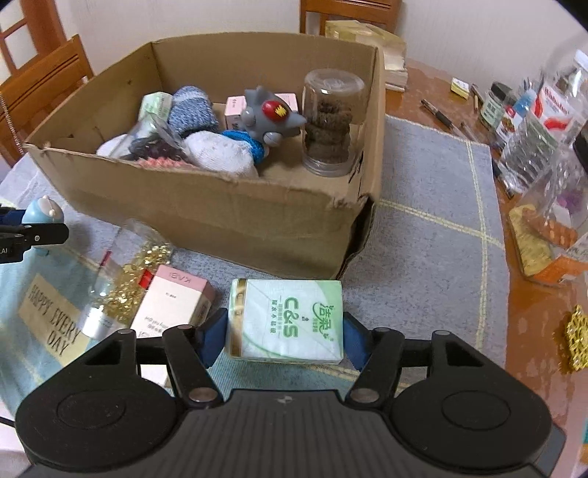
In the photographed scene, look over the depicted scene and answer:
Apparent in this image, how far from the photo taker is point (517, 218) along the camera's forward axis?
221 millimetres

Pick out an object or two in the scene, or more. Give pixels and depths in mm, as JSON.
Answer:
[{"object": "pink carton", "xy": [173, 305], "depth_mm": 162}, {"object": "open cardboard box", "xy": [220, 220], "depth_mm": 141}]

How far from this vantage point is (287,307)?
0.412 ft

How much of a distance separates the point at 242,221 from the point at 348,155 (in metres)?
0.158

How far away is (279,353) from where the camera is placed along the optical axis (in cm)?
11.7

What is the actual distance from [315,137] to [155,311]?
18.6 centimetres

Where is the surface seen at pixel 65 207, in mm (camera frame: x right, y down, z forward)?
(-257, -52, 242)

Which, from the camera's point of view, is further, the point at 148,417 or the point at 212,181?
the point at 212,181

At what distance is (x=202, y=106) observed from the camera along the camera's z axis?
0.259 metres

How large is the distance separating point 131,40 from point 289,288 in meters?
1.780

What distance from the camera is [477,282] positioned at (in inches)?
7.67

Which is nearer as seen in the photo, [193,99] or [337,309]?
[337,309]

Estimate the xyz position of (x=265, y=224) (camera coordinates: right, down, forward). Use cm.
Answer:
(-0.9, -1.3, 13.2)

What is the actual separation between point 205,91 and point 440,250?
13.03 inches

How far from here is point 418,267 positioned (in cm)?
20.4

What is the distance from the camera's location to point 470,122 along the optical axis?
32.9 centimetres

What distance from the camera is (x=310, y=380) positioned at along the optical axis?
0.165 metres

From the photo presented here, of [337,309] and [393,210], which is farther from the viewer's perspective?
[393,210]
